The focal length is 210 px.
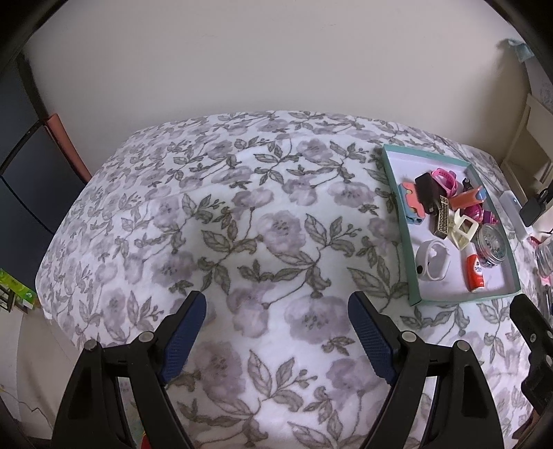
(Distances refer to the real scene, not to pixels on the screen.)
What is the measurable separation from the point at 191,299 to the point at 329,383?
175 mm

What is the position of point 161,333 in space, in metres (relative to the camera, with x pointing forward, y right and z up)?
(0.072, -0.047, -0.040)

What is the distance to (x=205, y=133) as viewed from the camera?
1.590 feet

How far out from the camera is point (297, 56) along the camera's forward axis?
0.373 metres

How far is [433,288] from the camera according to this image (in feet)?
0.693

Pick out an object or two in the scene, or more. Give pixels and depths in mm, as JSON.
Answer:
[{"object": "floral bedspread", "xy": [242, 221], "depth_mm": 307}]

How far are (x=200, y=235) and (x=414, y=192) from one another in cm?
33.1

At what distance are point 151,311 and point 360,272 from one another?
0.280 metres

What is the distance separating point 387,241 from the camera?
0.851 ft

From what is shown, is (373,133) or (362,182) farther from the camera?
(373,133)

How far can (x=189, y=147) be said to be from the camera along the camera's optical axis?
1.490 ft

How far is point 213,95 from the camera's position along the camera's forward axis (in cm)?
50.9

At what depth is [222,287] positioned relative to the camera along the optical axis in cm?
25.4

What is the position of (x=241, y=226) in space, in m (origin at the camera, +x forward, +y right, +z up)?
(0.303, -0.050, 0.016)

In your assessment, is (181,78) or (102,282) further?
(181,78)

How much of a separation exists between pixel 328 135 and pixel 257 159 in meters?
0.155

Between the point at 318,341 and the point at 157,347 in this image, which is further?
the point at 318,341

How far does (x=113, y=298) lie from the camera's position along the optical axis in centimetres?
25.8
